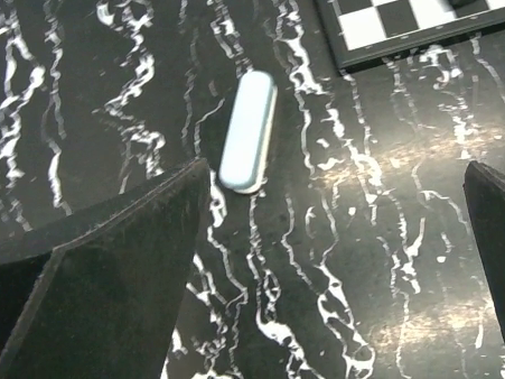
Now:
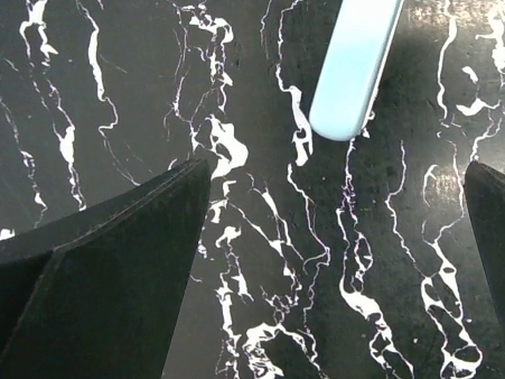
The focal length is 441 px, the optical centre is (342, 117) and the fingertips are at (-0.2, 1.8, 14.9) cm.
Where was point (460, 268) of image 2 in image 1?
[344, 281]
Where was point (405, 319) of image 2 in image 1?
[311, 335]
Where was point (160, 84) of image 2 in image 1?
[107, 185]
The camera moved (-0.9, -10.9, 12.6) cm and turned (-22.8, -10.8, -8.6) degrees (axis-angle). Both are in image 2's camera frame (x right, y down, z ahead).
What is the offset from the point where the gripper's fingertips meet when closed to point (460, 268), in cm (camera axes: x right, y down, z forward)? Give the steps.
Match in image 1: (344, 281)
Lens distortion: small
With the camera's turn undone = (344, 281) rotated by (22.8, 10.8, 8.6) degrees = (416, 104)
Shift in y = 104 − 268 = -164 px
Pixels from centre = 104 − 117 = -13 px
Depth = (focal length × move down − pixels from centre × move ahead) ÷ shift = (441 × (-10.9) − (-13) × 12.6) ÷ (-164) = (-4806.9 − (-163.8)) ÷ (-164) = -4643.1 ÷ (-164) = 28.3 cm
Right of the camera = (x − centre x) × depth ÷ focal length = (460 − 342) × 28.3 ÷ 441 = 7.6 cm
Down from the camera = (y − centre y) × depth ÷ focal length = (268 − 117) × 28.3 ÷ 441 = 9.7 cm
Offset = (right, down, depth) − fingertips = (7.6, 9.7, 28.3) − (-0.2, 1.8, 14.9) = (7.8, 7.9, 13.4) cm
Would the fingertips close on that exact spot? no
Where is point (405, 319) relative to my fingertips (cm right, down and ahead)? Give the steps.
Match in image 1: (311, 335)
Lens distortion: small
With the camera's turn undone = (311, 335) rotated by (22.8, 10.8, 8.6) degrees = (377, 144)
Shift in y = 144 − 319 = -175 px
Pixels from centre = 144 − 117 = 27 px
Depth = (focal length × move down − pixels from centre × move ahead) ÷ shift = (441 × (-10.9) − 27 × 12.6) ÷ (-175) = (-4806.9 − 340.2) ÷ (-175) = -5147.1 ÷ (-175) = 29.4 cm
Right of the camera = (x − centre x) × depth ÷ focal length = (405 − 342) × 29.4 ÷ 441 = 4.2 cm
Down from the camera = (y − centre y) × depth ÷ focal length = (319 − 117) × 29.4 ÷ 441 = 13.5 cm
Offset = (right, down, depth) − fingertips = (4.2, 13.5, 29.4) − (-0.2, 1.8, 14.9) = (4.4, 11.7, 14.5) cm
Would the fingertips close on that exact spot? no
